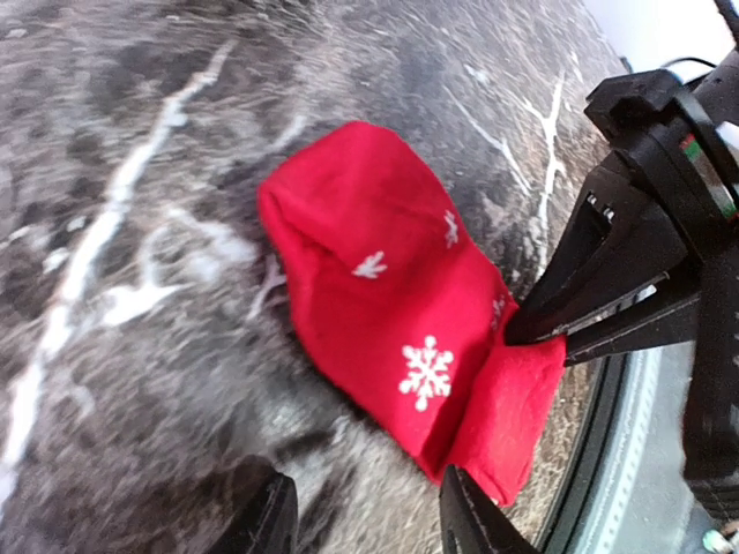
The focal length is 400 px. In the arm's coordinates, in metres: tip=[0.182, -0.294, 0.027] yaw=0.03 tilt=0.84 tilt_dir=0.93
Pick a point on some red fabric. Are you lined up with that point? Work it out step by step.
Red fabric: pixel (390, 282)
Going straight down, the gripper lands at: (330, 469)
Offset right in the image ≈ 0.017 m
Offset up in the image ≈ 0.056 m
Image right, in the arm's axes = (cos(yaw), sin(yaw)) = (cos(0.03), sin(0.03)) = (1.000, 0.030)
Image up, in the arm's axes = (-sin(yaw), cos(yaw)) = (-0.030, 1.000)
Move = offset right × image right + offset up × image up = 0.017 × (1.000, 0.030) + 0.056 × (-0.030, 1.000) = (0.015, 0.057) m
Target = tip + move = (0.182, -0.294) + (0.015, 0.057) = (0.197, -0.237) m
Length of the move = √(0.015² + 0.057²) = 0.059 m
Lined up (within 0.02 m)? 0.059 ≥ 0.02, so no
